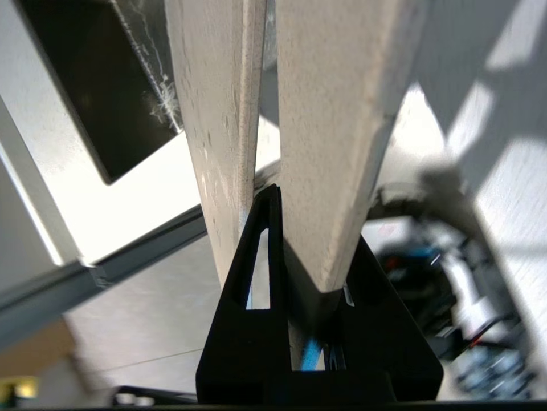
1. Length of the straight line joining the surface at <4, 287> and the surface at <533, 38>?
32 in
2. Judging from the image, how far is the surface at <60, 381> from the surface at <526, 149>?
113 in
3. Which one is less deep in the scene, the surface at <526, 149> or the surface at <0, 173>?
the surface at <526, 149>
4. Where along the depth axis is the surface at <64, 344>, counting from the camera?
94 in
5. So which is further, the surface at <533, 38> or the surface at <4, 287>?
the surface at <4, 287>
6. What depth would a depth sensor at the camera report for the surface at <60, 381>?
92 in
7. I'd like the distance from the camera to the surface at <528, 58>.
12 in
